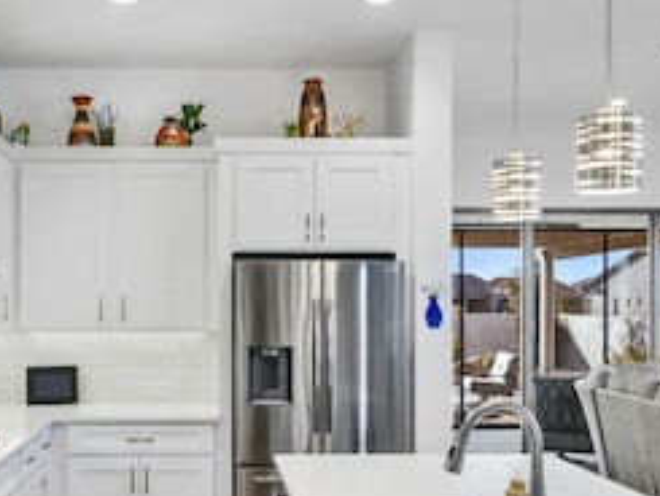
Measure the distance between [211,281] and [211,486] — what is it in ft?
3.76

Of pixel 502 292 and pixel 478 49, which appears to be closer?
pixel 478 49

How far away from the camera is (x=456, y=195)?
7.45 meters

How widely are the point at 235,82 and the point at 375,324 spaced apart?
5.88ft

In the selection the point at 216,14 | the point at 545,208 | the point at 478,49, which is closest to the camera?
the point at 216,14

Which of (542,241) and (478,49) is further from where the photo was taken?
(542,241)

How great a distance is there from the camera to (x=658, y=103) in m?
6.77

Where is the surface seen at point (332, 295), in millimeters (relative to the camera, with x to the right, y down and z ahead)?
(-1, 250, 4438)

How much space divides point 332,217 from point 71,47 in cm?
171

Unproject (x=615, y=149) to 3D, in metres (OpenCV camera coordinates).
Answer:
(0.82, -0.27, 2.75)

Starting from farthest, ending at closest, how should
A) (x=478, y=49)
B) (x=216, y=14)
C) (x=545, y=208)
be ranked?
(x=545, y=208) > (x=478, y=49) > (x=216, y=14)

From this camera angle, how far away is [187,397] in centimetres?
503

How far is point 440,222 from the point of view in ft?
15.7

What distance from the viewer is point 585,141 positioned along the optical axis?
282 cm

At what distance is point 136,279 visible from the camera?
15.7 ft

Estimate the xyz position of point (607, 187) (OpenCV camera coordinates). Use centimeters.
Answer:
(81, -16, 280)

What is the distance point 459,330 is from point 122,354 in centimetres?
348

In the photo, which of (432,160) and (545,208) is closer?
(432,160)

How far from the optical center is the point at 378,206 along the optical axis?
476 cm

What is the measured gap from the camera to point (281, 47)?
193 inches

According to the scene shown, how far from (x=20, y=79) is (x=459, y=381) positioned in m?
4.55

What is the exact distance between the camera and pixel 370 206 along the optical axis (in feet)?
15.6

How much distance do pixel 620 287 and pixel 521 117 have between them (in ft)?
6.28
